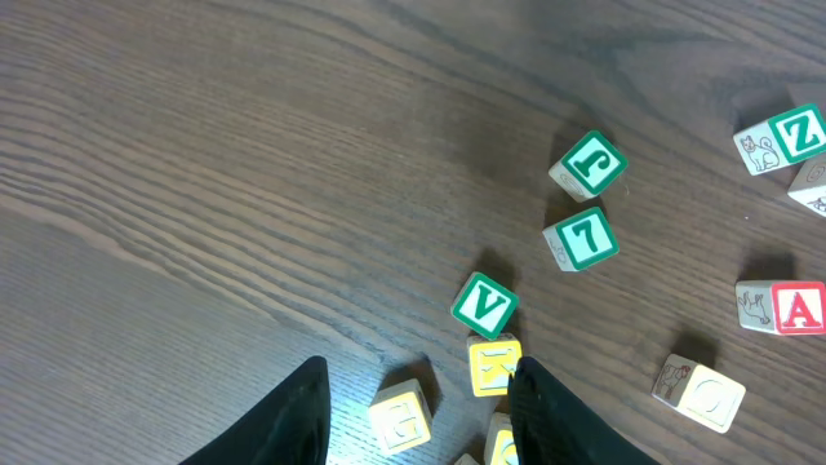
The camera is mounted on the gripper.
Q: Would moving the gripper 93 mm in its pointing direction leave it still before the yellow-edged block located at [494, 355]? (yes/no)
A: yes
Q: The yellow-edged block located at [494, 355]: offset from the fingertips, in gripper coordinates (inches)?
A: right 2 in, down 4 in, forward 5 in
